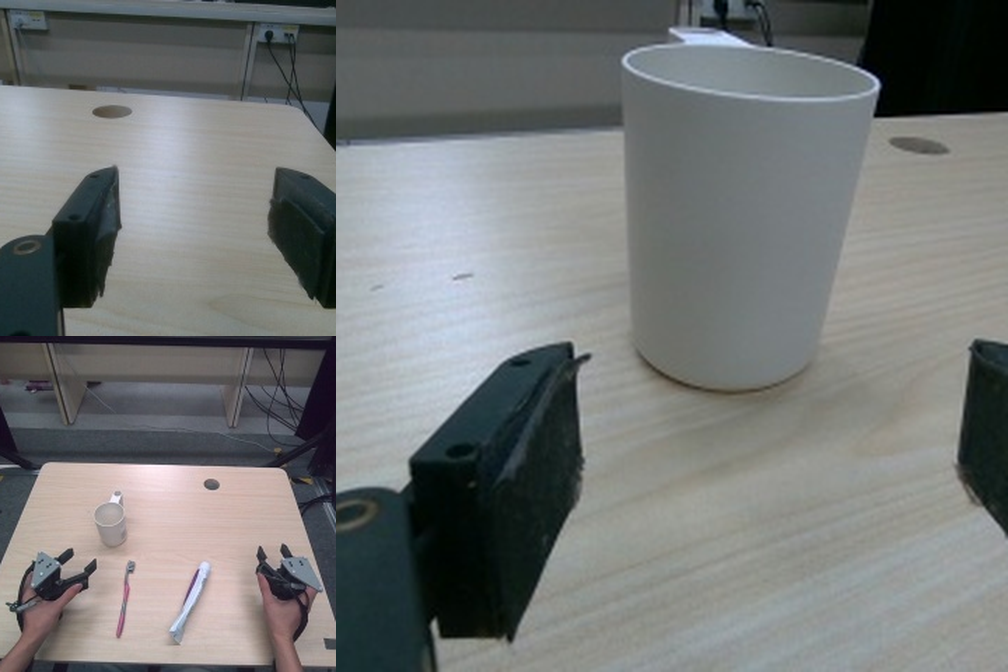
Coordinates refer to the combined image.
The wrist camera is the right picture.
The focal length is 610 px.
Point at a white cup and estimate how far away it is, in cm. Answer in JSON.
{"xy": [743, 211], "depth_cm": 16.5}
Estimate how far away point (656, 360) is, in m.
0.206
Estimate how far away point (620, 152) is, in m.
0.415
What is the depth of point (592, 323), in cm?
23.7
